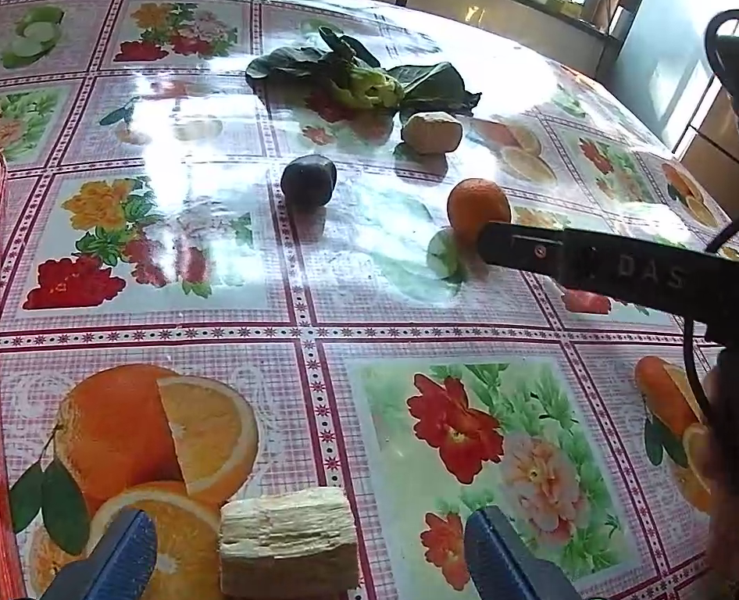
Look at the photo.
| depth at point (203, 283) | 0.180 metres |
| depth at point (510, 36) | 1.489 metres |
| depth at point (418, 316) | 0.199 metres |
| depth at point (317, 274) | 0.201 metres |
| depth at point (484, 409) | 0.173 metres |
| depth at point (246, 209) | 0.220 metres |
